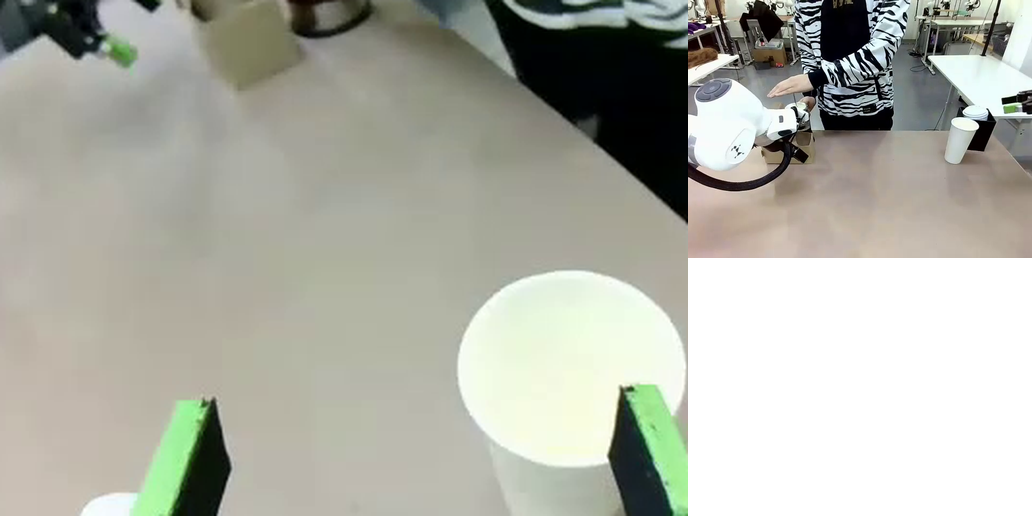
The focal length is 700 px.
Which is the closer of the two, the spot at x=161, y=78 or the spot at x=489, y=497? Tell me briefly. The spot at x=489, y=497.
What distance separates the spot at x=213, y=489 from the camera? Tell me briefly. Around 12.7 cm.
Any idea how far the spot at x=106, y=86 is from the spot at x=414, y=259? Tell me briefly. Looks like 51.3 cm.
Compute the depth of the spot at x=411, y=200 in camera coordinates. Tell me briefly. Close to 57.2 cm.
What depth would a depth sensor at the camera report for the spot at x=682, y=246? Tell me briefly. I'd estimate 47.2 cm.
